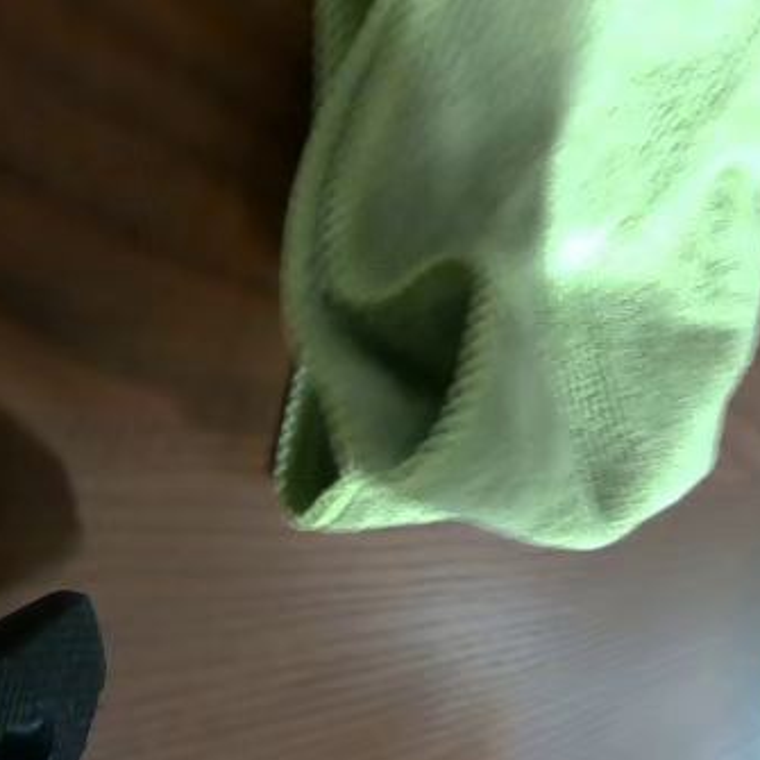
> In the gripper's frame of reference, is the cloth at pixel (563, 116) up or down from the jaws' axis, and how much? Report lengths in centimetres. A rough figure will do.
up: 6
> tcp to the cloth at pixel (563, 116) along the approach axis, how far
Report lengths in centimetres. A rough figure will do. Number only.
5
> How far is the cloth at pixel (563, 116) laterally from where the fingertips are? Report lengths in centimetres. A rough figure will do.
right: 2
